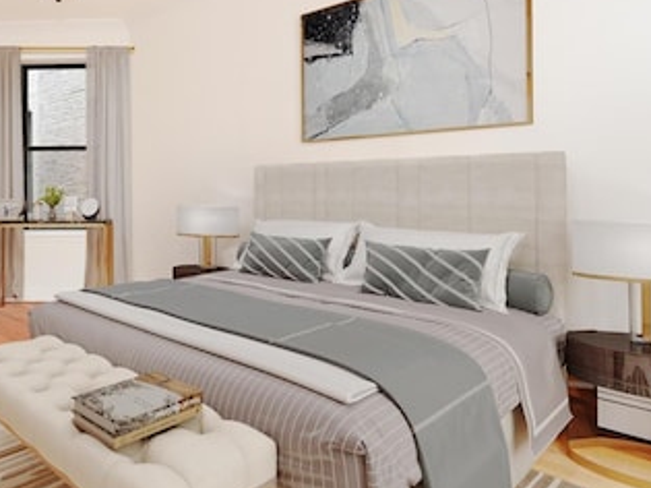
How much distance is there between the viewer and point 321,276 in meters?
3.31

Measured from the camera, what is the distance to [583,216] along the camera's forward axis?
9.76ft

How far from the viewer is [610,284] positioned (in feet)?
9.77

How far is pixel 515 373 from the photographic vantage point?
2341 millimetres

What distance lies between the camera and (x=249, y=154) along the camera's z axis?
4.27 metres

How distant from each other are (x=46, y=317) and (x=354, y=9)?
8.56 feet

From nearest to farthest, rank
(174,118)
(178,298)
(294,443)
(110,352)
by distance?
(294,443) < (110,352) < (178,298) < (174,118)

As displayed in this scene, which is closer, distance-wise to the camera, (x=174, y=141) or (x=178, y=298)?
(x=178, y=298)

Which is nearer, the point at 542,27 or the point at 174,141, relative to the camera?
the point at 542,27

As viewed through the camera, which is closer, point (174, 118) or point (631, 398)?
point (631, 398)

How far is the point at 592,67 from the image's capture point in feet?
9.46

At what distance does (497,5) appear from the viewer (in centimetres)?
307

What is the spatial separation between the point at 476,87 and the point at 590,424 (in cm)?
178

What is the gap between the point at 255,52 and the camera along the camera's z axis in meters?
4.12

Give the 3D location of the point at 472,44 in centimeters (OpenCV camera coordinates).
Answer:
(77, -110, 316)

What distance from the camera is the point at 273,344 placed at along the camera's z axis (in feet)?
6.83

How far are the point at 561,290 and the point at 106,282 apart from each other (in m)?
3.78

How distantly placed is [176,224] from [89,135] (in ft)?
4.83

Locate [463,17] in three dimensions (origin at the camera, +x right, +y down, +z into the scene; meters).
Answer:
(0.73, -1.26, 3.16)

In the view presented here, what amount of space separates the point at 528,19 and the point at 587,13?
26cm

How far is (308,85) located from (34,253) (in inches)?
126

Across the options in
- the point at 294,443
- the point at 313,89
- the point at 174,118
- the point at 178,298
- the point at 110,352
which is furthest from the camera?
the point at 174,118

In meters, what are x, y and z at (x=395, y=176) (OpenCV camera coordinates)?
(0.38, -0.42, 3.45)
